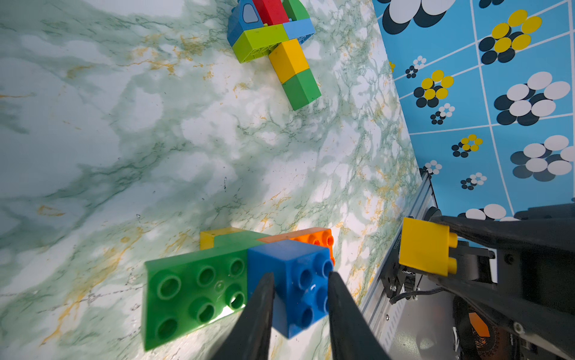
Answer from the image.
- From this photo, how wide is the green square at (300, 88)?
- ~4.3 cm
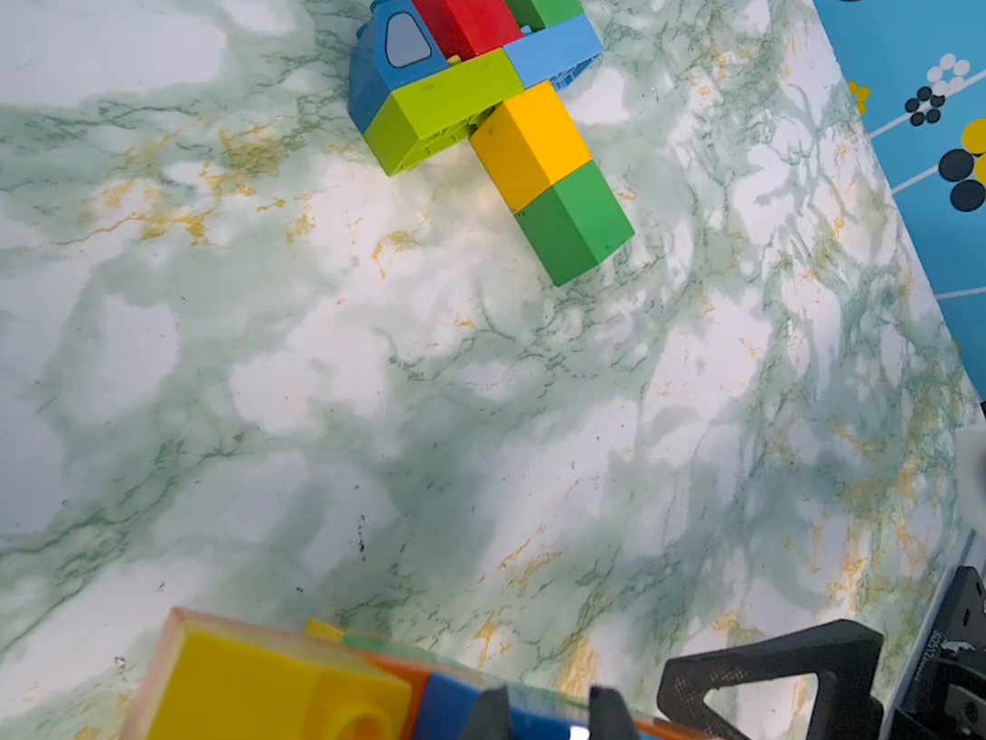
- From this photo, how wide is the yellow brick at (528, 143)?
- ~4.3 cm
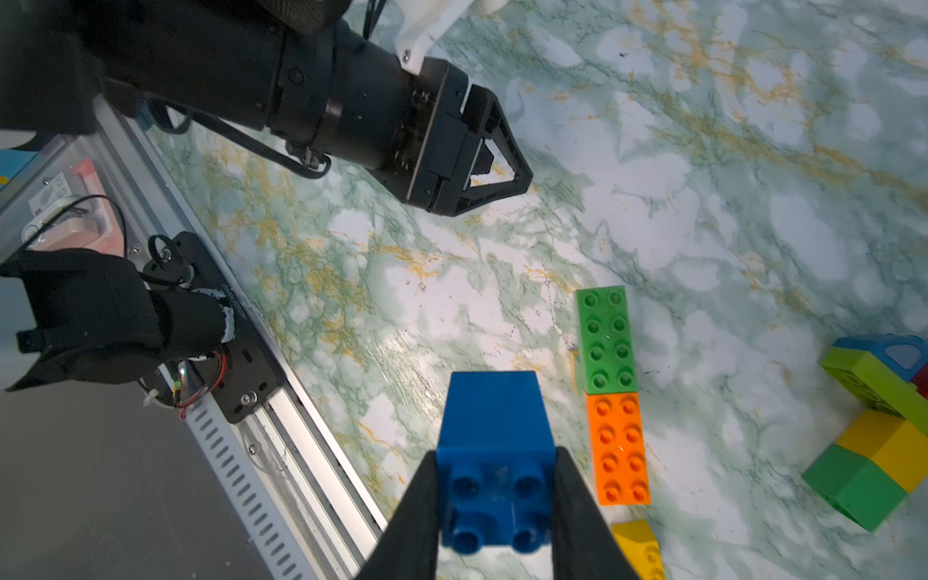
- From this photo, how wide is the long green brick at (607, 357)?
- ~3.2 cm
